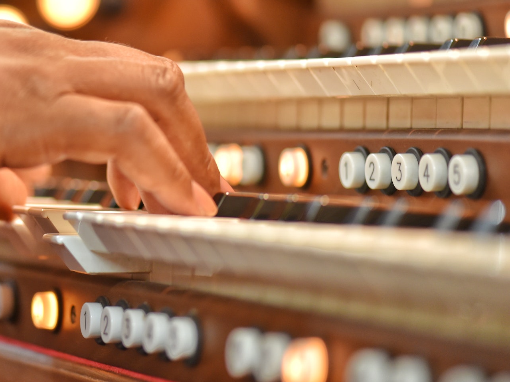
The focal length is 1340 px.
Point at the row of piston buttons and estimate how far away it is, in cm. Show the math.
Pixel: (413, 170)
Edge pixels: (338, 167), (483, 174)
Span in the image = sqrt((483 - 338)**2 + (174 - 167)**2) = 145 px
Actual span ~ 8.0 cm
Distance from the camera = focal length * actual span / span in the image = 1340 * 8.0 / 145 = 73.9 cm
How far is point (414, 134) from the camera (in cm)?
75.3
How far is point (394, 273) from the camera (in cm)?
55.2
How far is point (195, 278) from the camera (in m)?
0.738
